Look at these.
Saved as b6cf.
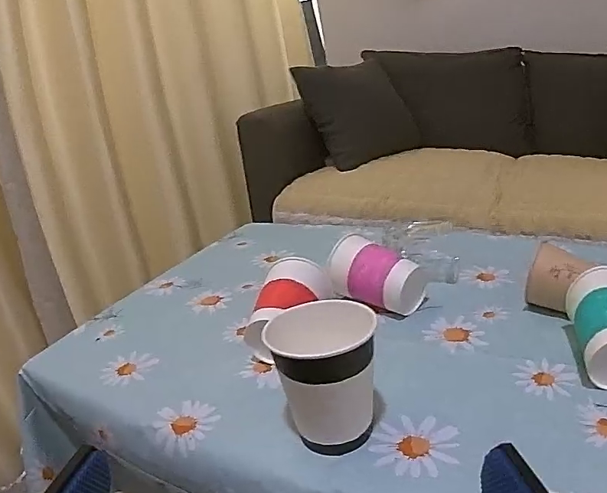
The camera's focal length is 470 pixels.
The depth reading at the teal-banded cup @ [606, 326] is 30.5 cm.
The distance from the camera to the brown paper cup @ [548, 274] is 41.2 cm.
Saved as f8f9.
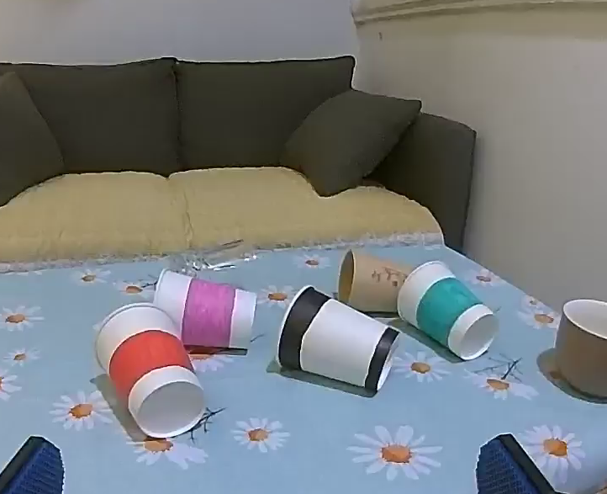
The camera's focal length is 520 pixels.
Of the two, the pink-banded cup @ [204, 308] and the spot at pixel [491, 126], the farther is the spot at pixel [491, 126].
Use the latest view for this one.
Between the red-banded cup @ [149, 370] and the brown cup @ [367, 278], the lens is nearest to the red-banded cup.
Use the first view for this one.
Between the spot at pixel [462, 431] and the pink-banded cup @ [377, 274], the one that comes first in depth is the spot at pixel [462, 431].
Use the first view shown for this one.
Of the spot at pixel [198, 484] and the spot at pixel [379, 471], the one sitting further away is the spot at pixel [198, 484].
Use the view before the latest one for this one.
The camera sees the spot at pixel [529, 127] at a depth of 130.0 cm.
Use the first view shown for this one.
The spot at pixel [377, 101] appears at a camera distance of 131.9 cm.
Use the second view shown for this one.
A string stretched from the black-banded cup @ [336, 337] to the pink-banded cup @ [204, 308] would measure 12.1 cm.
